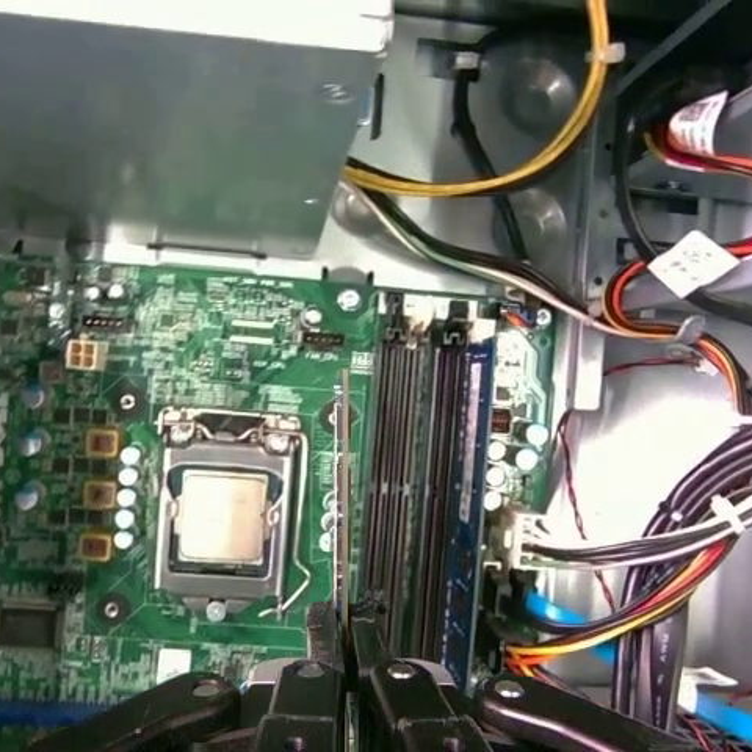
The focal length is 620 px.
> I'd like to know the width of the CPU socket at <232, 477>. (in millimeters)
46 mm
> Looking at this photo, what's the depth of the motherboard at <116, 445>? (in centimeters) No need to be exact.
22 cm
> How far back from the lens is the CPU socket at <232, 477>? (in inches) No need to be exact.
9 in
